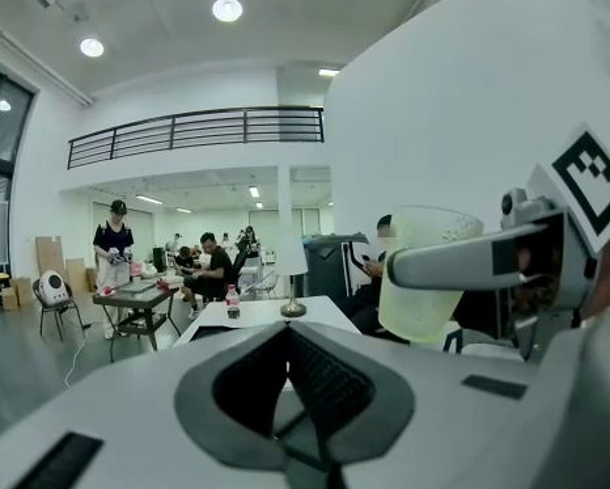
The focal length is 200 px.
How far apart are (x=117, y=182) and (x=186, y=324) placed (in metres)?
3.54

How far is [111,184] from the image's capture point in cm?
306.1

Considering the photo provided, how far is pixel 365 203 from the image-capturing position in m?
2.39

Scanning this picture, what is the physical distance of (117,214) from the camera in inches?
60.33

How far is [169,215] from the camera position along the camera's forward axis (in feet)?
21.98

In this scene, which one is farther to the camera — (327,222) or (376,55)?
(327,222)

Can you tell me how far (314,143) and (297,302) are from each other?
3301 millimetres

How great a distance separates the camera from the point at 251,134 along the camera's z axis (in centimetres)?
339.0

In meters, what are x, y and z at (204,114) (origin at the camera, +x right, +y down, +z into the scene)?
(-2.013, -2.648, 3.193)

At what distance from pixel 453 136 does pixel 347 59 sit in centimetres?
415.1

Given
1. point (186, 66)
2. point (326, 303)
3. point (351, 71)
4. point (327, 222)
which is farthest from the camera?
point (327, 222)

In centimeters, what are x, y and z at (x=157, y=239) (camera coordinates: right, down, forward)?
(-588.9, -9.0, 666.2)

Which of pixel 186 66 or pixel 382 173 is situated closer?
pixel 382 173

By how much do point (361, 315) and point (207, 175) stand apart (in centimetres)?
370.5

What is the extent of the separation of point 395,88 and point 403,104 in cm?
21.5

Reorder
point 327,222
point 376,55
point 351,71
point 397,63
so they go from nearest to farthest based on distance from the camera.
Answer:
point 397,63, point 376,55, point 351,71, point 327,222

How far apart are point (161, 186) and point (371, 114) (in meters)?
4.83

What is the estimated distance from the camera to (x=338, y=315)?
935 millimetres

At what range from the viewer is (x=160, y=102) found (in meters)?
3.06

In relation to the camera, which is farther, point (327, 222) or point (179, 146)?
point (327, 222)

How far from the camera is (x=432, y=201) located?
1.37 m

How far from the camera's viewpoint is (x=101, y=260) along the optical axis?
4.994 ft

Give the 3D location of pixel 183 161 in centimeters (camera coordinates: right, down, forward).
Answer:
(-225.2, -152.5, 306.3)
